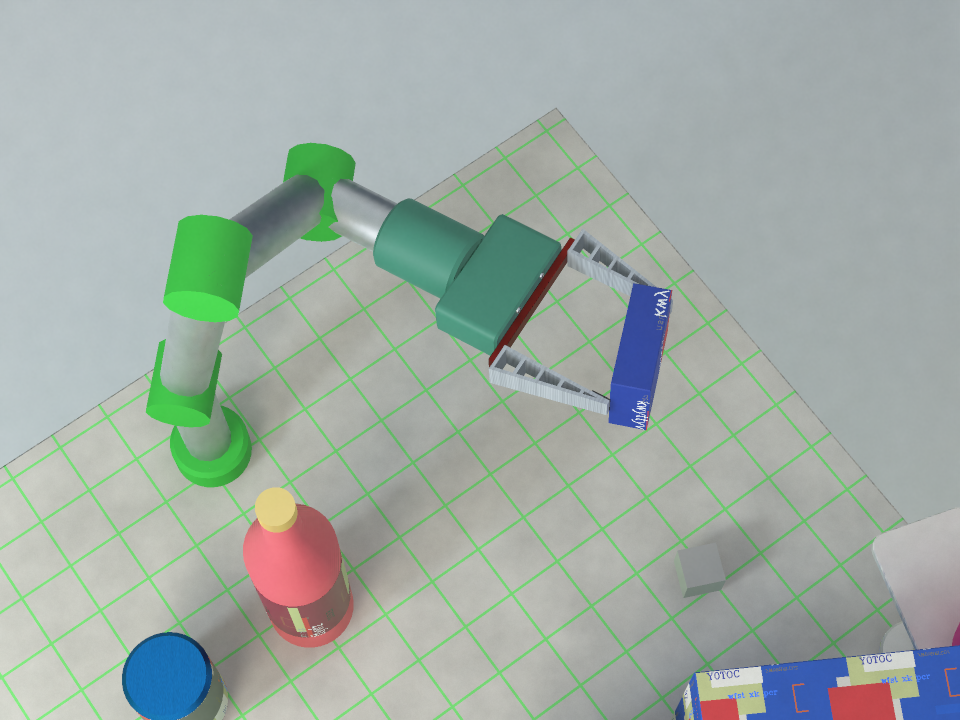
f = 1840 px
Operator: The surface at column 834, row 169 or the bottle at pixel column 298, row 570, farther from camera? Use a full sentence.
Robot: Checking the surface at column 834, row 169 against the bottle at pixel column 298, row 570, the farther from the camera turns out to be the surface at column 834, row 169.
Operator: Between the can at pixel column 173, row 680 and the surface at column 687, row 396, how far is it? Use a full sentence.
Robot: From the surface at column 687, row 396 to the can at pixel column 173, row 680 it is 54 centimeters.
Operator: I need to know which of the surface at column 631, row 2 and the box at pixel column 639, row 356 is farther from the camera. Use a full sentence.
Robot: In this photo, of the surface at column 631, row 2 and the box at pixel column 639, row 356, the more distant one is the surface at column 631, row 2.
